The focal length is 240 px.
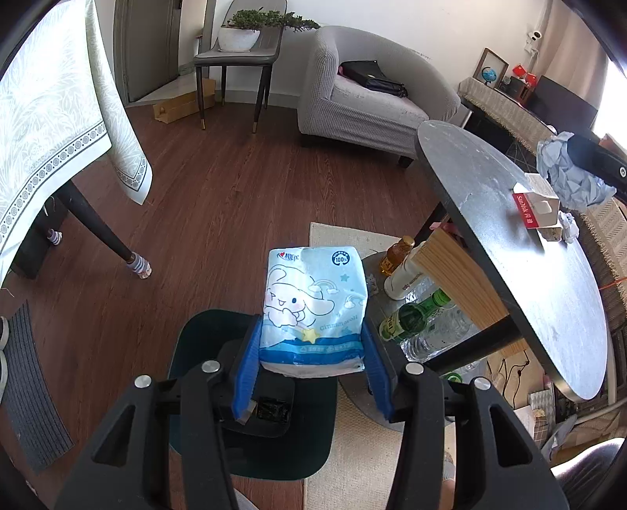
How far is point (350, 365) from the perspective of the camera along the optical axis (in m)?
0.108

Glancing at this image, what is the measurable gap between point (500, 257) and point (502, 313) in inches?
7.81

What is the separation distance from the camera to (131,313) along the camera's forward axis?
52.2 centimetres

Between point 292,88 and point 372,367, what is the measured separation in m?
1.696

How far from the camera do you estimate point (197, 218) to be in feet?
2.462

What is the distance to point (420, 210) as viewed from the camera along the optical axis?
3.371 feet

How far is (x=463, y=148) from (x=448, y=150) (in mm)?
62

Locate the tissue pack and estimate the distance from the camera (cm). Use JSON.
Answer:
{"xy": [314, 306], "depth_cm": 12.2}

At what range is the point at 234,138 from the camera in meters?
1.078

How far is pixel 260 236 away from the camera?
0.759 m

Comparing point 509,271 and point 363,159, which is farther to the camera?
point 363,159

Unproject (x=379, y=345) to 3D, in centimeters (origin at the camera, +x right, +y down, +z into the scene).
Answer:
(2.8, 3.5, 9.2)

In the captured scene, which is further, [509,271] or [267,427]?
[267,427]

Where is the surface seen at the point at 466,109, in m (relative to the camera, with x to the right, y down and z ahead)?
(1.013, -0.982, 1.100)

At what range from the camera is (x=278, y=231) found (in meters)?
0.786

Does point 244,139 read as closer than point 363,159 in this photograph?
Yes

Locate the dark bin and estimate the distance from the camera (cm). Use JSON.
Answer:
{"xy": [307, 438], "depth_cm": 32.3}

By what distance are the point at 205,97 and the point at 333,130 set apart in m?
0.934

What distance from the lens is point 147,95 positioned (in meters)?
1.382
